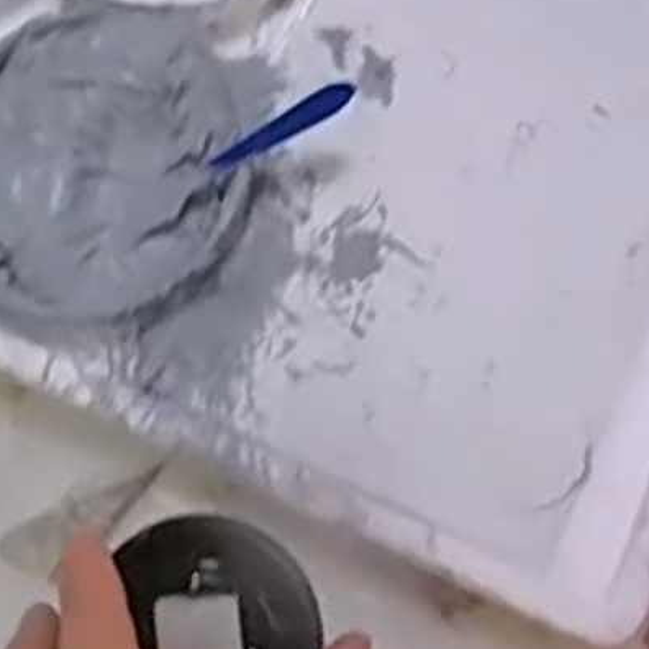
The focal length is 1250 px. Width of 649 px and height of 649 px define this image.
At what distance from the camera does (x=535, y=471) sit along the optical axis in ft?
1.16

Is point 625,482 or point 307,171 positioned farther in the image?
point 307,171

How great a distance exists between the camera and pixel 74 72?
1.241 ft

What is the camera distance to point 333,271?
1.228ft

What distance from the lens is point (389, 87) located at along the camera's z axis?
1.276 ft

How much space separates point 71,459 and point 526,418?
13.4 cm

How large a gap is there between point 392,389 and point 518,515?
49 mm

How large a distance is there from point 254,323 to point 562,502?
0.10m

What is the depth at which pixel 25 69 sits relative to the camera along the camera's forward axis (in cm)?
38.7

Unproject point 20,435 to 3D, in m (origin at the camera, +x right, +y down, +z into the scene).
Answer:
(-0.092, 0.033, 0.379)

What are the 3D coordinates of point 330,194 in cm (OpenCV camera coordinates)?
(0.2, -4.0, 38.1)

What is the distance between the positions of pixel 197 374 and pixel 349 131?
0.293 feet

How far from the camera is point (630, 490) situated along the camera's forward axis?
13.68 inches

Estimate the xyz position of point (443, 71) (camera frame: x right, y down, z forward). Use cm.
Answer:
(3.8, -8.0, 39.0)

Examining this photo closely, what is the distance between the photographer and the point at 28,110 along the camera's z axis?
0.38m

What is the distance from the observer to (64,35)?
1.270 ft

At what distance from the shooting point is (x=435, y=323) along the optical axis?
0.37m

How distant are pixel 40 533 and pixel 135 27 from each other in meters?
0.15

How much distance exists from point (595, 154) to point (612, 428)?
8.5cm
